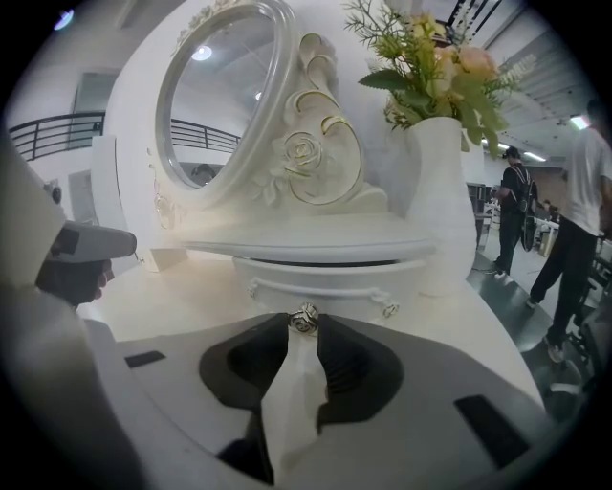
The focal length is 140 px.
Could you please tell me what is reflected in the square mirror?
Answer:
The mirror is actually oval; it reflects a railing and lights.
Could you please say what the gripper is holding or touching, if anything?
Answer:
It seems to be at an ornate round knob.
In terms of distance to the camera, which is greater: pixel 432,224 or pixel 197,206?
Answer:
Pixel 197,206 is deeper.
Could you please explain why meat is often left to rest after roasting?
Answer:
Resting helps the meat keep more of its juices when it is sliced.
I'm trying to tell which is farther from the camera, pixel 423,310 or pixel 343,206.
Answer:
I think pixel 343,206.
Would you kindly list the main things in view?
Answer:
Mirror, vanity, drawer, knob, vase, flowers, gripper, people, railing, ceiling lights.
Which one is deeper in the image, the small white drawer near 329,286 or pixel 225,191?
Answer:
It's pixel 225,191.
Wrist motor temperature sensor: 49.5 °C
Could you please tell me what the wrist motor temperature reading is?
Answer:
The wrist motor temperature reading is 49.5 °C.
